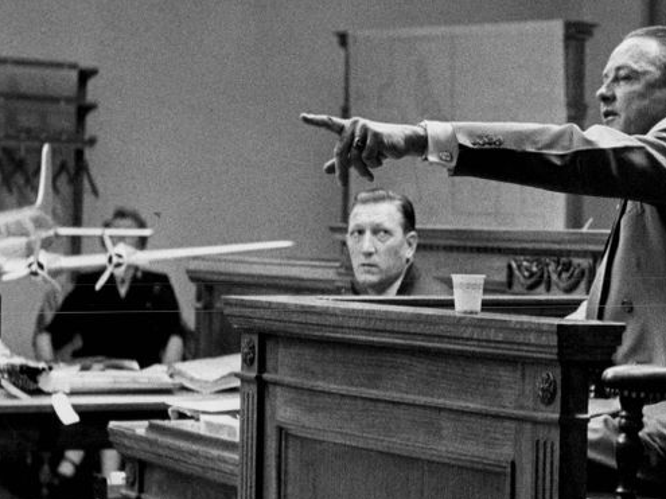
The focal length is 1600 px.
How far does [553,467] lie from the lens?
2239 millimetres

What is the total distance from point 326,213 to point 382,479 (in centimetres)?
710

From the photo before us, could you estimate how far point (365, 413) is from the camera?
2.57 m

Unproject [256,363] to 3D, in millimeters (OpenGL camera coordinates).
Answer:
(-135, -202, -2827)

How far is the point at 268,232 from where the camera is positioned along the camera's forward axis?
9451mm

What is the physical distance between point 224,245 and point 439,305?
6.09 m

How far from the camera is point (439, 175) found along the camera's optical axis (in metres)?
8.38

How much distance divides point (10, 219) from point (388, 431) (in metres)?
5.67

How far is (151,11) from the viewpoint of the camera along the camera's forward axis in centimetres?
940

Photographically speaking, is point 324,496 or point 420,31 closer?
point 324,496

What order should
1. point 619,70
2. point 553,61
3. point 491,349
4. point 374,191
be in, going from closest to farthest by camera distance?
point 491,349 → point 619,70 → point 374,191 → point 553,61

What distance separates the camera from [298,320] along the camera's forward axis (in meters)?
2.69

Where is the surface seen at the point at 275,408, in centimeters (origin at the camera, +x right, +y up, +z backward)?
(-10, -28, -279)

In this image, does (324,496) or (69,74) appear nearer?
(324,496)

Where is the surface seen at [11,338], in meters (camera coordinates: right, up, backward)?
(-0.94, -0.26, -4.71)

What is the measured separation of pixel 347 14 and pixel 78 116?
1.76m

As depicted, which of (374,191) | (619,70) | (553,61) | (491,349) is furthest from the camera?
(553,61)

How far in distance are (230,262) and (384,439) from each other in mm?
4794

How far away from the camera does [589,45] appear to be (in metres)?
8.89

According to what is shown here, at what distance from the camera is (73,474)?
721 centimetres

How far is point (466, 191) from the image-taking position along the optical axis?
823 centimetres

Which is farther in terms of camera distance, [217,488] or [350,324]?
[217,488]

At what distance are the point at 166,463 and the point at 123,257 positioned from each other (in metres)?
3.08
